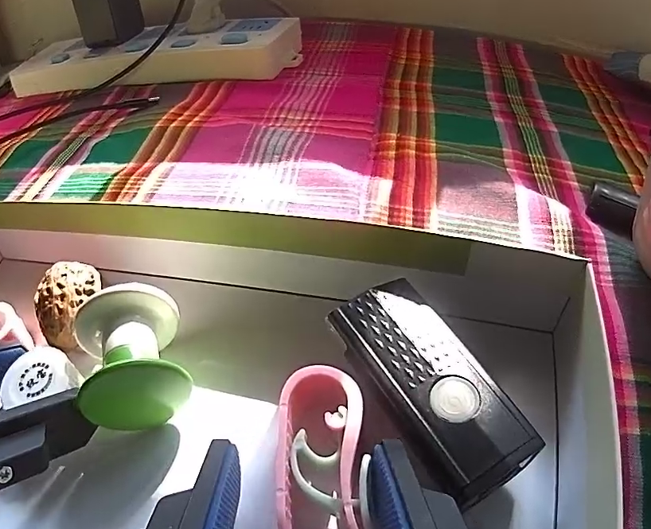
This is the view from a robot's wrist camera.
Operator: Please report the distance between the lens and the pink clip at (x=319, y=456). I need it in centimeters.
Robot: 11.9 centimeters
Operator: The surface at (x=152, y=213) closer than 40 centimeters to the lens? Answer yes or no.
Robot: yes
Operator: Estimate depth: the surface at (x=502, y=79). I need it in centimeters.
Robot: 31.8 centimeters
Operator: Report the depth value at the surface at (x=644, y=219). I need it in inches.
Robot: 6.5 inches
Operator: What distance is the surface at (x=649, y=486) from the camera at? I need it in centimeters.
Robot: 11.5 centimeters
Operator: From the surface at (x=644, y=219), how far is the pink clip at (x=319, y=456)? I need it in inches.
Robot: 6.0 inches
